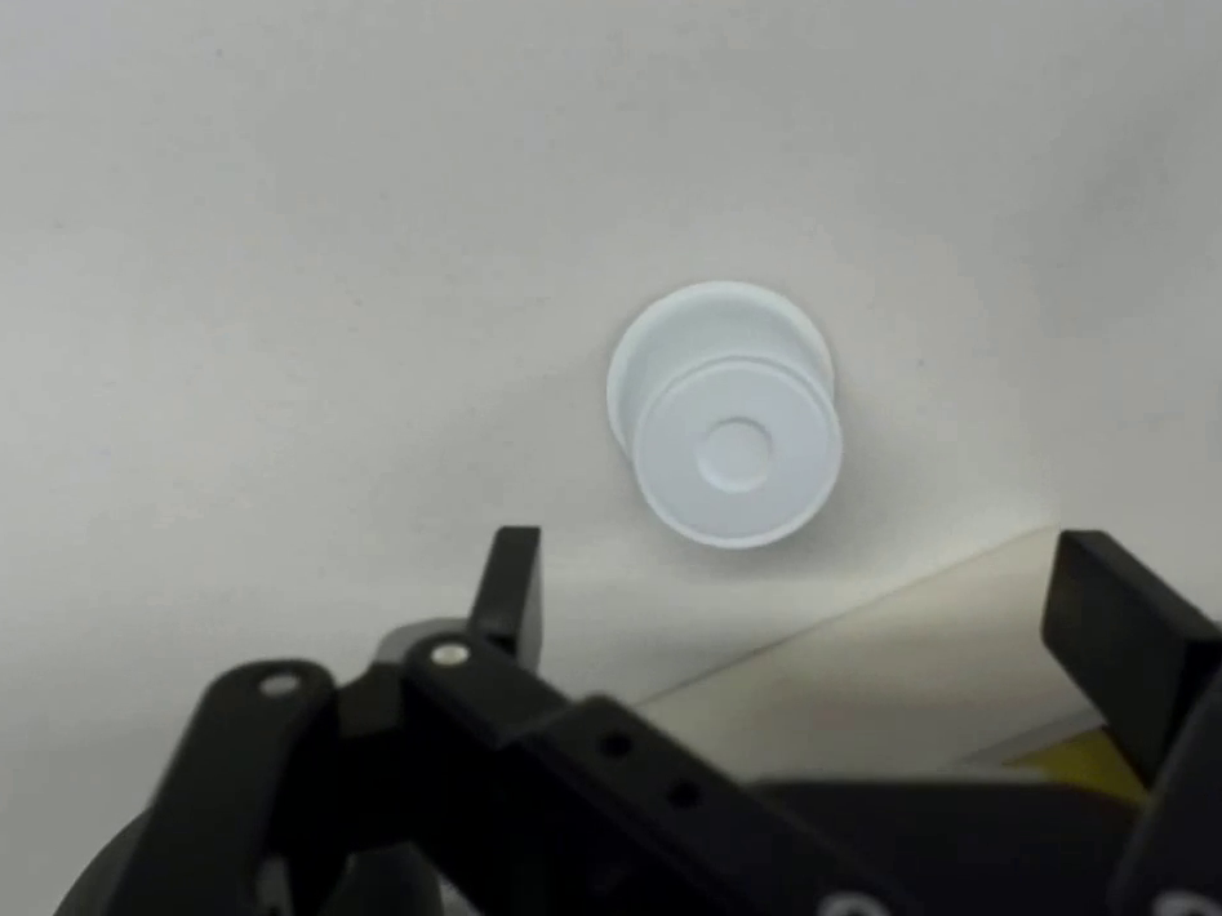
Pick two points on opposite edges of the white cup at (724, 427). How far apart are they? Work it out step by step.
Real span ≈ 5.7 cm
Edge pixels: (708, 283), (739, 547)
Apparent span = √((739 − 708)² + (547 − 283)²) = 266 px
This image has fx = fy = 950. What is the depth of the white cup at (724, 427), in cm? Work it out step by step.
Depth = focal length × real span / apparent span = 950 × 5.7 / 266 = 20.4 cm
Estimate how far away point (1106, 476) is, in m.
0.216
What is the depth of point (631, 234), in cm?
19.9
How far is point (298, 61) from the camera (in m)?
0.188
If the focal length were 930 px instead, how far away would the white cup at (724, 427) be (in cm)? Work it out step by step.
Depth = focal length × real span / apparent span = 930 × 5.7 / 266 = 19.9 cm
